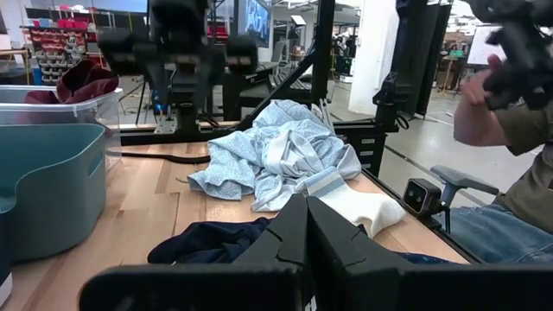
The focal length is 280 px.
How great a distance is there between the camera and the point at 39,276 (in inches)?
12.80

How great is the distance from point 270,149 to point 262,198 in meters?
0.145

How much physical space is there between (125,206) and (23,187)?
0.635 feet

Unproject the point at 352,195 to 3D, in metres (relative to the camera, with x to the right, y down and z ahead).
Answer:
(0.136, 0.069, 0.520)

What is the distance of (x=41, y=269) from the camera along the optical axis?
0.337 meters

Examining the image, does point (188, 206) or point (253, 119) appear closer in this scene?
point (188, 206)

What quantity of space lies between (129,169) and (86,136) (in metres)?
0.181

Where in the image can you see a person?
[510,130]

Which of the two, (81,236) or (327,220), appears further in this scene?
(81,236)

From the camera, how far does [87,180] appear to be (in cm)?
37.3

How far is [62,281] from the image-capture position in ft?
1.049

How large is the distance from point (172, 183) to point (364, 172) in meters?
0.432

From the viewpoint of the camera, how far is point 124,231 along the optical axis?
1.378 feet

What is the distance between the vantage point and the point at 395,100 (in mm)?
944

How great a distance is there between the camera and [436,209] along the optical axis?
457mm

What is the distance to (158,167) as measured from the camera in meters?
0.652

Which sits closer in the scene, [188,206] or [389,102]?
[188,206]

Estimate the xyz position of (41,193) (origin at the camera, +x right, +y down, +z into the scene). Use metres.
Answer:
(-0.271, 0.040, 0.315)
